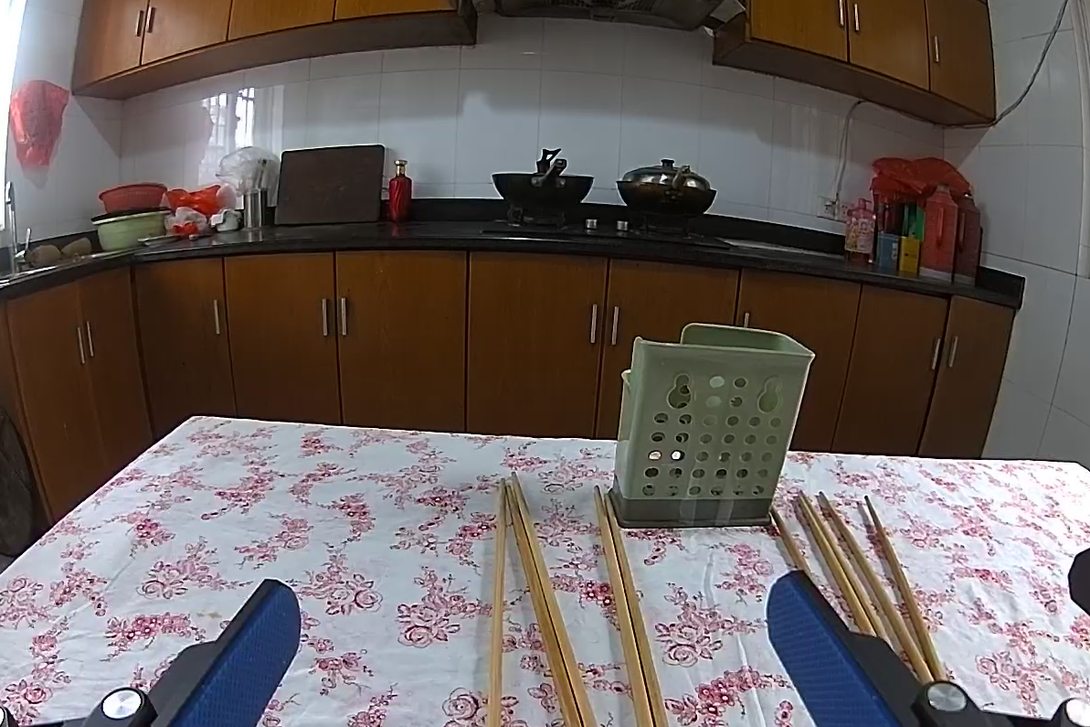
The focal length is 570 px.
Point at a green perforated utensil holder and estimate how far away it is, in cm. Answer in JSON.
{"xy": [711, 425], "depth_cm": 38.5}
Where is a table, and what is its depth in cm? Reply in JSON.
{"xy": [263, 558], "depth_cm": 34.1}
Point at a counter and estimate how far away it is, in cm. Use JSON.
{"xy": [446, 238], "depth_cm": 145.3}
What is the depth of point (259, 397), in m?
1.61
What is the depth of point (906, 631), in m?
0.29
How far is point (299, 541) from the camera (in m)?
0.36
